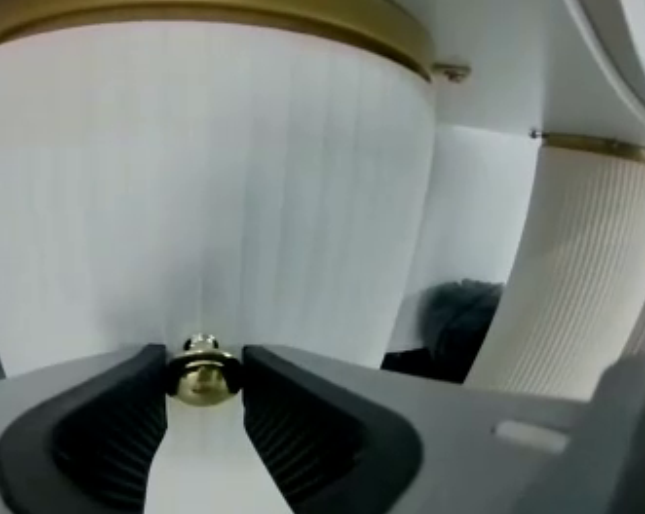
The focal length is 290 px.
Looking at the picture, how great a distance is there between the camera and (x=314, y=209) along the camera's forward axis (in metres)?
0.117

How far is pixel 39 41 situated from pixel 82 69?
0.079 feet

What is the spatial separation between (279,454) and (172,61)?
0.141 meters

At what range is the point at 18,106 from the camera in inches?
2.25

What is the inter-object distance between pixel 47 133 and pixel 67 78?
2.1 centimetres

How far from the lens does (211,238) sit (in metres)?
0.099

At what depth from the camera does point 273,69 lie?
9.1 centimetres

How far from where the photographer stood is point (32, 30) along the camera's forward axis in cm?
5.0

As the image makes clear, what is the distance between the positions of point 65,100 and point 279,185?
85 mm

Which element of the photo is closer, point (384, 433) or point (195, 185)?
point (384, 433)

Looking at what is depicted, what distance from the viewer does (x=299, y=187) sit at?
11.0cm

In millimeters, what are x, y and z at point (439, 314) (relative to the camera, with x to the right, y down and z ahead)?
(308, 152, 815)

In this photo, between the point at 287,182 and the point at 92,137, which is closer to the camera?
the point at 92,137

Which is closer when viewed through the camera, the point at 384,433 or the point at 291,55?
the point at 384,433

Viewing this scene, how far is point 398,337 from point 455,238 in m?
0.325

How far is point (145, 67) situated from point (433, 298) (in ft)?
2.965

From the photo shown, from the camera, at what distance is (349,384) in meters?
0.089

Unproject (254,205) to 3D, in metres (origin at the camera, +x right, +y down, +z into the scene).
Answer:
(-0.024, -0.018, 0.103)

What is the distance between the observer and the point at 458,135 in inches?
29.01

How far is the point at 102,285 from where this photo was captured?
0.087m

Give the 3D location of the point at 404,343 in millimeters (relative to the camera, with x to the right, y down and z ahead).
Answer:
(254, 263, 948)
